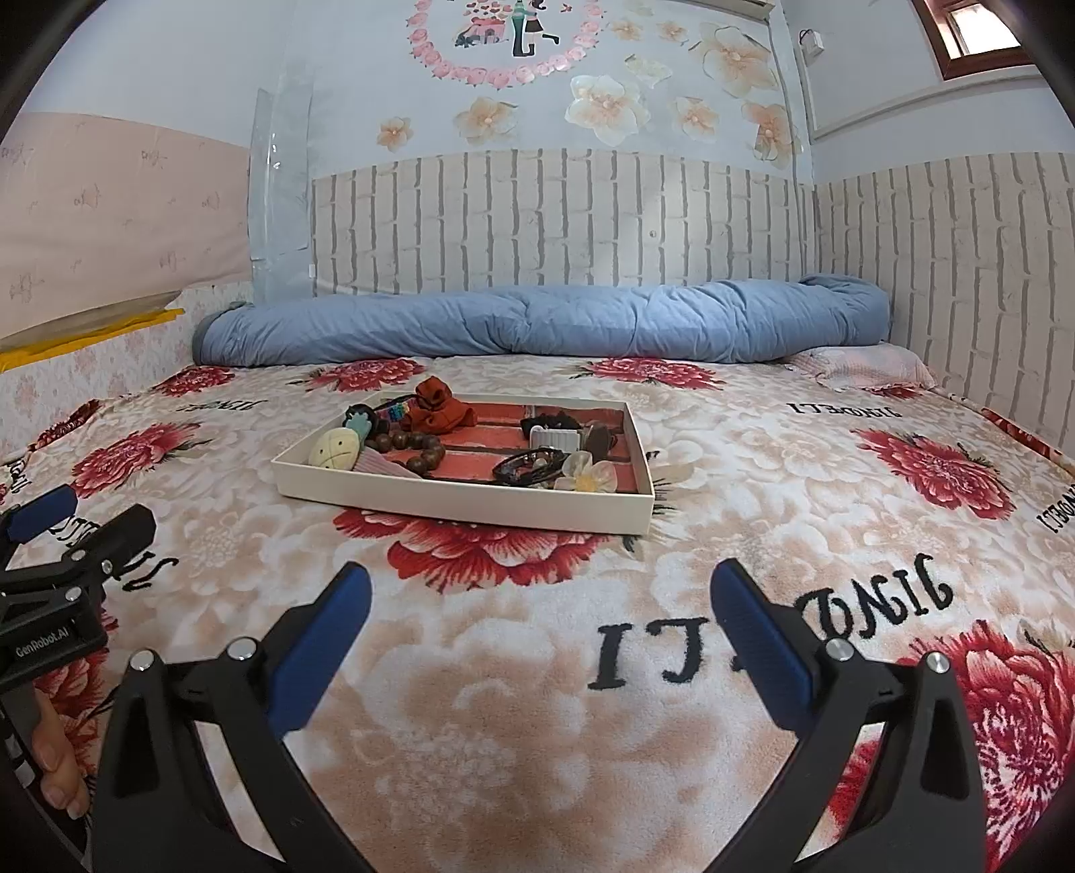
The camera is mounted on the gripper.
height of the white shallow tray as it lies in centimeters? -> 3.3
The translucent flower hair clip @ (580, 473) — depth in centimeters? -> 33.5
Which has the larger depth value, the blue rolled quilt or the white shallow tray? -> blue rolled quilt
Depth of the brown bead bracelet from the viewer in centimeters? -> 39.3
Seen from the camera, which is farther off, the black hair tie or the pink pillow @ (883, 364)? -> pink pillow
